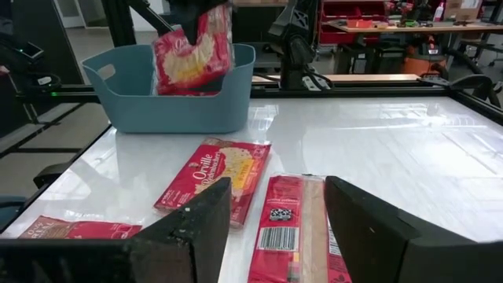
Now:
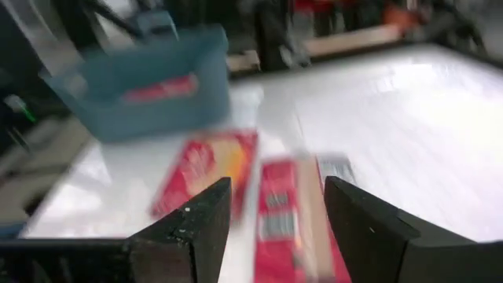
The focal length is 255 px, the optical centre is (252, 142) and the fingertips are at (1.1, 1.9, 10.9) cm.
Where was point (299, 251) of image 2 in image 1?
[296, 267]
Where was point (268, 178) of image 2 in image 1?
[273, 191]
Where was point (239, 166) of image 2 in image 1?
[247, 175]
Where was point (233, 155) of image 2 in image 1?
[243, 163]
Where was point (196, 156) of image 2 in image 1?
[208, 160]
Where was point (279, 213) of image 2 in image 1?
[281, 227]
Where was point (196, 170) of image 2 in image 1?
[206, 173]
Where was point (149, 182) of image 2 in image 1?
[156, 178]
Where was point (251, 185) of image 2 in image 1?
[256, 196]
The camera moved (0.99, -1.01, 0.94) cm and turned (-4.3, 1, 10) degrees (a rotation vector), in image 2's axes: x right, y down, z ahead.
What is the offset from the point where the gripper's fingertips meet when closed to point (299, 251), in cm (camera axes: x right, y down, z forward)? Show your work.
In image 1: (296, 267)
Lens distortion: small
Without the rotation = (296, 267) rotated by (4.3, -1, -10) degrees = (309, 235)
Disparity in y = 235 − 251 = -16 px
Pixels from centre = 235 − 142 = 93 px
Depth = (focal length × move down − pixels from centre × move ahead) / disparity = (255 × (-1.01) − 93 × 0.94) / (-16) = (-257.55 − 87.42) / (-16) = -344.97 / (-16) = 21.6 cm
Right of the camera = (x − centre x) × depth / focal length = (299 − 252) × 21.6 / 255 = 4.0 cm
Down from the camera = (y − centre y) × depth / focal length = (251 − 142) × 21.6 / 255 = 9.2 cm
Offset = (right, down, depth) − fingertips = (4.0, 9.2, 21.6) − (1.1, 1.9, 10.9) = (2.9, 7.3, 10.7) cm
Between the fingers? no
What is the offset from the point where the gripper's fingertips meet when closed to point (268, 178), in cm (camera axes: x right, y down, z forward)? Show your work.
In image 1: (273, 191)
Lens distortion: small
Without the rotation = (273, 191) rotated by (4.3, -1, -10) degrees = (275, 168)
Disparity in y = 168 − 178 = -10 px
Pixels from centre = 168 − 142 = 26 px
Depth = (focal length × move down − pixels from centre × move ahead) / disparity = (255 × (-1.01) − 26 × 0.94) / (-10) = (-257.55 − 24.44) / (-10) = -281.99 / (-10) = 28.2 cm
Right of the camera = (x − centre x) × depth / focal length = (268 − 252) × 28.2 / 255 = 1.8 cm
Down from the camera = (y − centre y) × depth / focal length = (178 − 142) × 28.2 / 255 = 4.0 cm
Offset = (right, down, depth) − fingertips = (1.8, 4.0, 28.2) − (1.1, 1.9, 10.9) = (0.7, 2.1, 17.3) cm
Between the fingers? no
